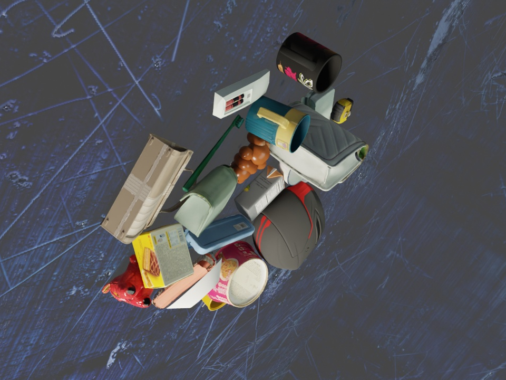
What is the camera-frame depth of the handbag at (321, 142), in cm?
105.8
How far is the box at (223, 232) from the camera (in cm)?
111.3
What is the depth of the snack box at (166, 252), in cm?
92.4
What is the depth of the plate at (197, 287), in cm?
114.9
